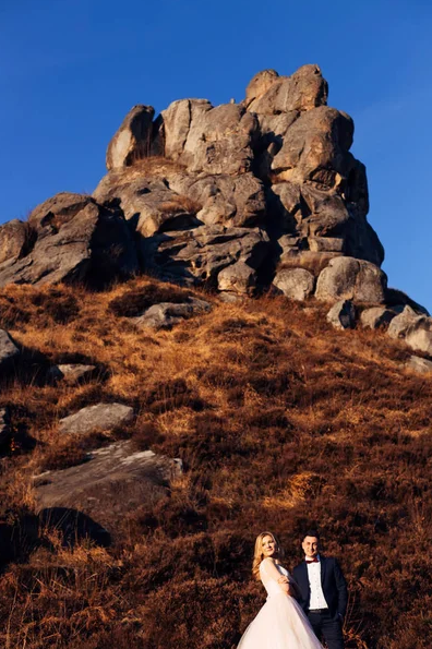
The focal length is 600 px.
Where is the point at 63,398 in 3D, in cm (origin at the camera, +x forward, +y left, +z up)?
(1757, 448, -218)

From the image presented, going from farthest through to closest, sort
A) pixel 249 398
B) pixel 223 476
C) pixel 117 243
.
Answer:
pixel 117 243 → pixel 249 398 → pixel 223 476

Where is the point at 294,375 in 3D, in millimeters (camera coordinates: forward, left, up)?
(20335, -2656, -1745)

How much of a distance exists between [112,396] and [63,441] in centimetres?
311

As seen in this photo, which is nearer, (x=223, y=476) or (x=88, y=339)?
(x=223, y=476)

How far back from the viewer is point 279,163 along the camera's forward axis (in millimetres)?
38998

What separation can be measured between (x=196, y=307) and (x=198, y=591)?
65.0ft

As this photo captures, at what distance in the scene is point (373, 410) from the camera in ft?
57.5

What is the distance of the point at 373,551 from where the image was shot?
31.3ft

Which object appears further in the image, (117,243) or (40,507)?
(117,243)

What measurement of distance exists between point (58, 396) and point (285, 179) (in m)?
25.6

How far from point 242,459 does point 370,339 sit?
48.2 feet

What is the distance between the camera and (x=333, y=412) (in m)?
17.2

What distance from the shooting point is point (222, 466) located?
13.3 m

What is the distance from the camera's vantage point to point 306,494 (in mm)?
11858

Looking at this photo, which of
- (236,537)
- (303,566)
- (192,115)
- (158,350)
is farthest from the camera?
(192,115)

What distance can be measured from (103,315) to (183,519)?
16.3 metres

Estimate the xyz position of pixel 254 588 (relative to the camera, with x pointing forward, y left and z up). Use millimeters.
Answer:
(8379, -543, -3703)

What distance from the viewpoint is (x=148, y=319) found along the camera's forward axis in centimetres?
2582

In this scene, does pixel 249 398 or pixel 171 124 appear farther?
pixel 171 124

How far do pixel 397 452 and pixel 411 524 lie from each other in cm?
345

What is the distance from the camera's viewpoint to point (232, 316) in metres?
26.4

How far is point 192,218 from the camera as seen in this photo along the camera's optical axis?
115 feet
